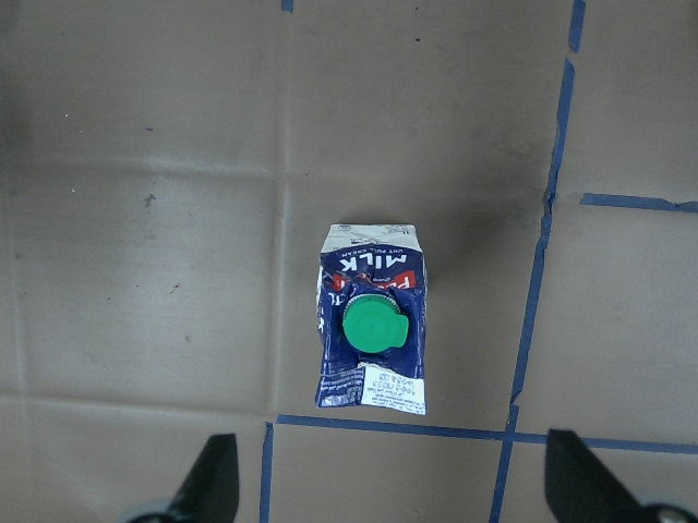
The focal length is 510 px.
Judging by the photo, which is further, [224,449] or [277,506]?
[277,506]

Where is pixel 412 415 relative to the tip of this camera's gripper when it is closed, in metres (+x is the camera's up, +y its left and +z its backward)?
(-0.093, -0.048, -0.335)

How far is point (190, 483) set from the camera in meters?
0.118

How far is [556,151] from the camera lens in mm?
435

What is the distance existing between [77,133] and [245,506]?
1.301 ft

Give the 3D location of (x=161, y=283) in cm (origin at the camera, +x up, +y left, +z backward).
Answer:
(-2.1, 17.6, -47.1)

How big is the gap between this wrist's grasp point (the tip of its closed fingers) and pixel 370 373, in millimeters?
132

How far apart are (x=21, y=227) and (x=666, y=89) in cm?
57.8

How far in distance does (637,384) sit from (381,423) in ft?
0.814

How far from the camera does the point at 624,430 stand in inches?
19.49

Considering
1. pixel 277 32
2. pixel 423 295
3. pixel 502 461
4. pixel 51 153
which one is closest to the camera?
pixel 423 295

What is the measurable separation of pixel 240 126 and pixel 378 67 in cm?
12.8

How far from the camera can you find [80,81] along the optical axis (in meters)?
0.431

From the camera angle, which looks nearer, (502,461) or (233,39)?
(233,39)

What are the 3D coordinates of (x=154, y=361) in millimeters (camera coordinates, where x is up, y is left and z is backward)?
(-96, 190, -490)

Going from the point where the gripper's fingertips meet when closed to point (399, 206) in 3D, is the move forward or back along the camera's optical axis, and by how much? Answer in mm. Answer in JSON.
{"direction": "forward", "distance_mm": 289}

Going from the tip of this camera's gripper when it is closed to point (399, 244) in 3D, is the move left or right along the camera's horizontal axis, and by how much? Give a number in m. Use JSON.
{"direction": "right", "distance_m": 0.025}

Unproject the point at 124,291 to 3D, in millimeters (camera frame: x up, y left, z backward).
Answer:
(-28, 211, -474)

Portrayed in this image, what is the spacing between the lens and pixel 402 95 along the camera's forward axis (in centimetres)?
42.8

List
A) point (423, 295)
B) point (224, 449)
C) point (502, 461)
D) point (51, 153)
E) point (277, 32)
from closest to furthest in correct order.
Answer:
point (224, 449), point (423, 295), point (277, 32), point (51, 153), point (502, 461)

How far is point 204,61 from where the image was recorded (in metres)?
0.425

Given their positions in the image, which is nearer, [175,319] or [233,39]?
[233,39]

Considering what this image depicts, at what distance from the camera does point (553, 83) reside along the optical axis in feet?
1.387

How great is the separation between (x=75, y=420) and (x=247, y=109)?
352 millimetres

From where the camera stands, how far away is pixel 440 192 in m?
0.446

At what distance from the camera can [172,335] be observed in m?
0.483

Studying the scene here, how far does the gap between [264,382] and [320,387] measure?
0.737 ft
